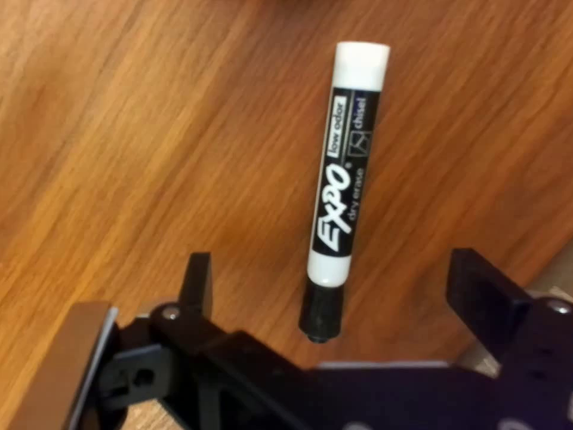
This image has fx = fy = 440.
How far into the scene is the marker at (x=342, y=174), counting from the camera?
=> Roughly 16.5 cm.
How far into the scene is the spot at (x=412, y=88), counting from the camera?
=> Roughly 16.8 cm.
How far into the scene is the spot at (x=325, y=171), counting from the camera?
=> Roughly 16.8 cm.
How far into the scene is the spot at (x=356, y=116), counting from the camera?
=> Roughly 15.9 cm.
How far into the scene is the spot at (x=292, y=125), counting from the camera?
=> Roughly 17.1 cm.
